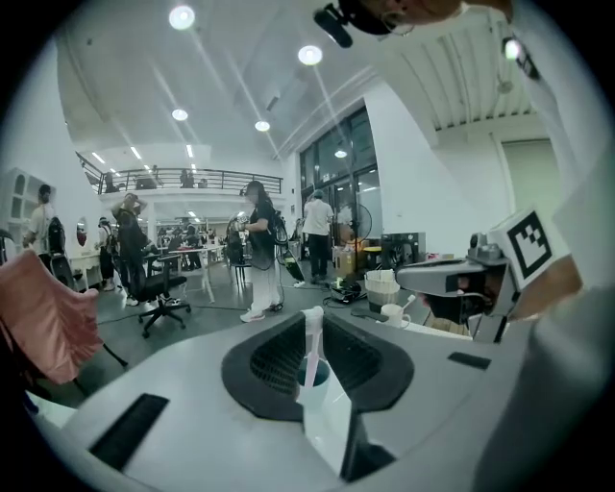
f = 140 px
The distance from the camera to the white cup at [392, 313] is 45.6 cm.
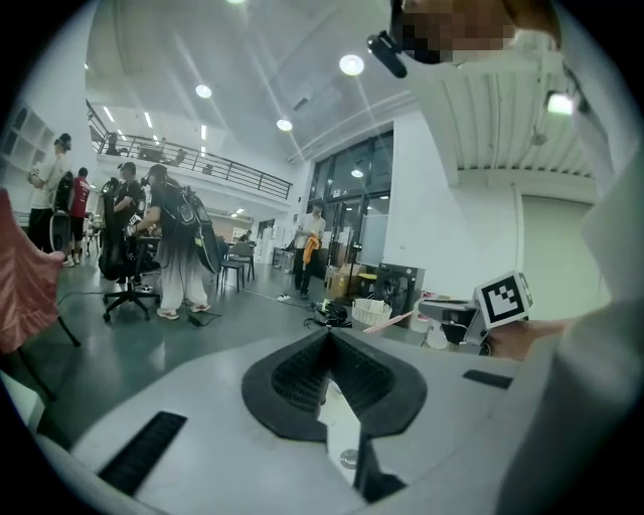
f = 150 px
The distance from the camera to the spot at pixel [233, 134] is 437.7 cm.
